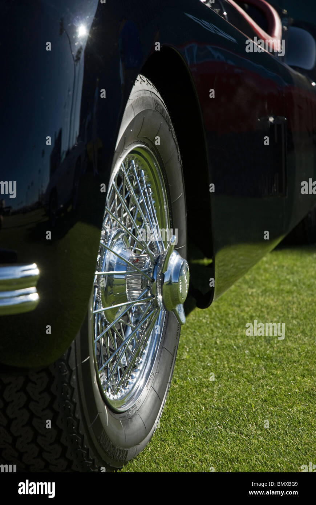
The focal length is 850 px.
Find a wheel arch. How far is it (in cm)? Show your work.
Pixel: (188, 137)
Opposite edges: (168, 46), (208, 304)
Size in pixels = √((208 − 168)² + (304 − 46)²) = 261 px
Physical size ≈ 46.7 cm
Depth = focal length × physical size / size in pixels = 850 × 46.7 / 261 = 152.1 cm
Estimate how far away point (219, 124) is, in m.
1.505
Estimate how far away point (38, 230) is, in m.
1.136
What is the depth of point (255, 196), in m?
1.689
